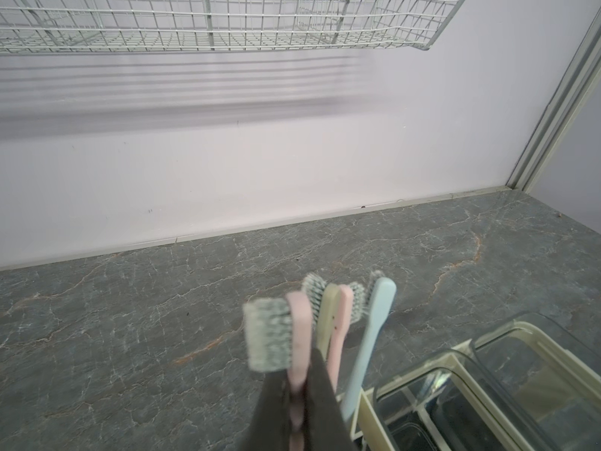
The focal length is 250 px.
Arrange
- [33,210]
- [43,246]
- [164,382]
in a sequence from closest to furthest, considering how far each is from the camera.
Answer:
[164,382]
[33,210]
[43,246]

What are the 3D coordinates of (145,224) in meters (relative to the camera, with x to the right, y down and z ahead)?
(-0.262, -0.002, 0.414)

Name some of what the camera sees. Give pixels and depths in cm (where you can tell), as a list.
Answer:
- standing brushes [370, 331]
- pink toothbrush [299, 335]: 7.1 cm

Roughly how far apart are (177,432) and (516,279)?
456 mm

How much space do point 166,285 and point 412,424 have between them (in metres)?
0.315

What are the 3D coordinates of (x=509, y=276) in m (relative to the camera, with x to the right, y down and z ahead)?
(0.303, 0.068, 0.382)

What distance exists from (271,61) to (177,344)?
0.361m

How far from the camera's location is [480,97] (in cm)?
48.1

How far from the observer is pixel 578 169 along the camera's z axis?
20.90 inches

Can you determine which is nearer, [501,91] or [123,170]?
[123,170]

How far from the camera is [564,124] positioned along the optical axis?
534 mm

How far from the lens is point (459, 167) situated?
0.559m

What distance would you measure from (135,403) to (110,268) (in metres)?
0.199

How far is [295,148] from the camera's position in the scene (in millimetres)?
426

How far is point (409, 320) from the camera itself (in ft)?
1.041

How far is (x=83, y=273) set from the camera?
1.148 feet

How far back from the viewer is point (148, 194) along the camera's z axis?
392 mm

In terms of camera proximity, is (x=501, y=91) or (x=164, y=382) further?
(x=501, y=91)
